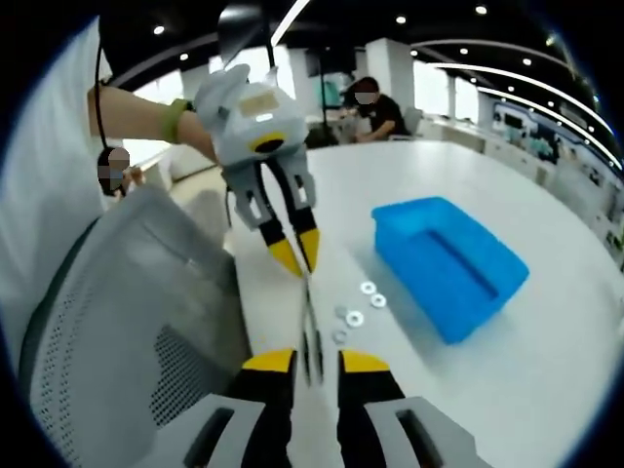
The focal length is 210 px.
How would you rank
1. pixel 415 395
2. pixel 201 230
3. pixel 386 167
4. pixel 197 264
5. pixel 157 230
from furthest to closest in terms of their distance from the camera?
pixel 386 167 → pixel 201 230 → pixel 197 264 → pixel 157 230 → pixel 415 395

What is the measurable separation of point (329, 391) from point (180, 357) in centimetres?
13.5

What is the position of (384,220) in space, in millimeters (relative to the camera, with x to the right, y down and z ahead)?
(74, -30, 211)

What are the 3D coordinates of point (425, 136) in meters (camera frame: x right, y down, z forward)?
(1.412, -1.432, 2.090)

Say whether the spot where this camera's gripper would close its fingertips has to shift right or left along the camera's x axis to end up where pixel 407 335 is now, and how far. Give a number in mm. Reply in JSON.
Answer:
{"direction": "right", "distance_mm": 80}

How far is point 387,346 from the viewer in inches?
6.26

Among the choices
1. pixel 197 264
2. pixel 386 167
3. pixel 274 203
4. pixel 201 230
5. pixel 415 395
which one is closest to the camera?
pixel 415 395

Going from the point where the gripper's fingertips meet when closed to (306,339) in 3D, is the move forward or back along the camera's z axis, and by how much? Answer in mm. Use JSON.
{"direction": "forward", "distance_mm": 46}

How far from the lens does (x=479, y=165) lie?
1.861 ft

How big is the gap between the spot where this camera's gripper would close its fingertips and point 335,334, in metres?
0.053

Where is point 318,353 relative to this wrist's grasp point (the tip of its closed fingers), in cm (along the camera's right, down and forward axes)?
(-0.1, 2.8, 3.6)

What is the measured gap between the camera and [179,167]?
3304mm

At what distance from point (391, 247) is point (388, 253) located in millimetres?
14

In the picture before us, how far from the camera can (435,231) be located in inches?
10.44

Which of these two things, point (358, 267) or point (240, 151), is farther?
point (358, 267)

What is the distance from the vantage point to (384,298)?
0.197 meters

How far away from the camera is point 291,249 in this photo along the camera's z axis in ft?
0.677

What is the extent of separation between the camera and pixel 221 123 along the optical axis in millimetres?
116

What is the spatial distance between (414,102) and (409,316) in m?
4.533

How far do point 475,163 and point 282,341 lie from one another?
891 millimetres

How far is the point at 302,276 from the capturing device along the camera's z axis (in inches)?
9.21

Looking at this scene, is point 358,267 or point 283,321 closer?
point 283,321

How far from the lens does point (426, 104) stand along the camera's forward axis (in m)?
3.583

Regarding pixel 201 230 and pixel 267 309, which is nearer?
pixel 267 309

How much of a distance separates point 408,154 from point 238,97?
0.677 m

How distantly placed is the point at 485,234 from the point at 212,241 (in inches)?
13.58

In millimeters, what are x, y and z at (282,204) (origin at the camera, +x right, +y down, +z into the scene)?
(-62, -84, 380)
